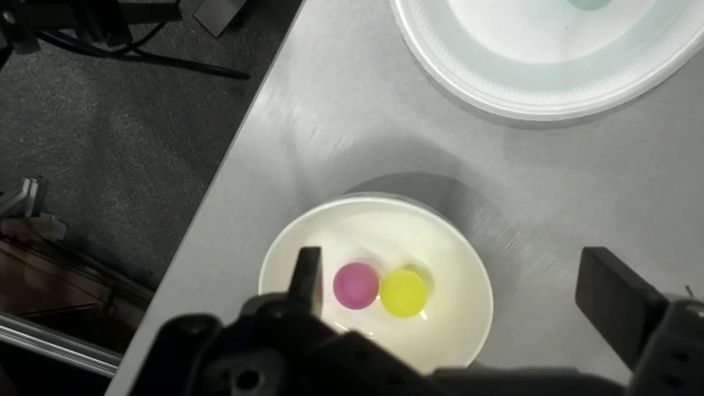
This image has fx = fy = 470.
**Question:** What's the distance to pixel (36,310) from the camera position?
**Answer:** The distance between the lens and pixel (36,310) is 142.9 centimeters.

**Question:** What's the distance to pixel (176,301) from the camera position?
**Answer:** The distance between the lens and pixel (176,301) is 48.2 centimeters.

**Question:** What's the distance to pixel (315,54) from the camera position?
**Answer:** The distance between the lens and pixel (315,54) is 36.8 centimeters.

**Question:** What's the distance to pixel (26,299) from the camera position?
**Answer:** The distance between the lens and pixel (26,299) is 142.2 centimeters.

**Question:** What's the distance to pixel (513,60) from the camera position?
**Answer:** The distance between the lens and pixel (513,60) is 34.7 centimeters.

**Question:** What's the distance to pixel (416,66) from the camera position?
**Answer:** The distance between the lens and pixel (416,66) is 36.1 centimeters.

